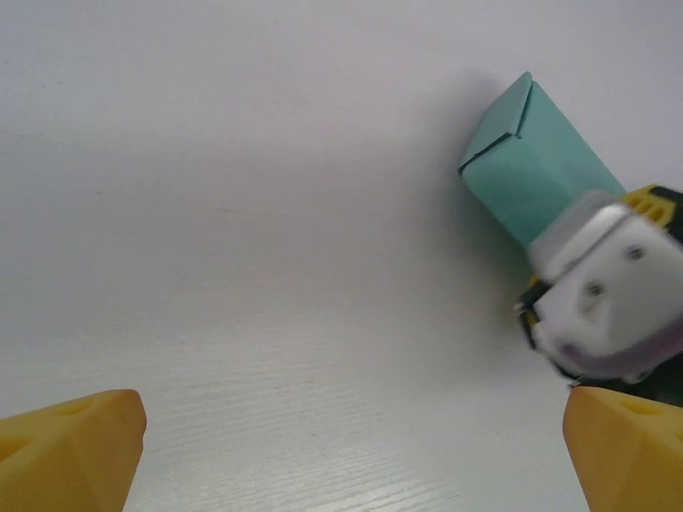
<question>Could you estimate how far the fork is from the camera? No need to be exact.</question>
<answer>no fork visible</answer>
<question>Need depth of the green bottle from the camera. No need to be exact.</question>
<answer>green bottle not found</answer>
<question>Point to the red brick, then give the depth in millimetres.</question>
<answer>no red brick in this image</answer>
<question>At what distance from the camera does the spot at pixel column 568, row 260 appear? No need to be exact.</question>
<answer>around 168 mm</answer>
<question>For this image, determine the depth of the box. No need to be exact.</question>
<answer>around 243 mm</answer>
